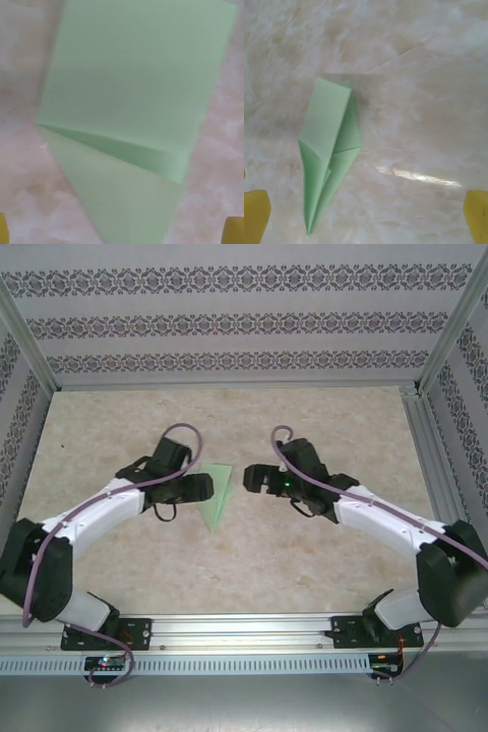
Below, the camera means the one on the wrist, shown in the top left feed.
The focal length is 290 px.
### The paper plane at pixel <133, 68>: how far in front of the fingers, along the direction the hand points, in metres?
Approx. 0.114 m.

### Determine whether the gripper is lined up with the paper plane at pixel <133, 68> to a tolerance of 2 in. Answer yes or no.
yes

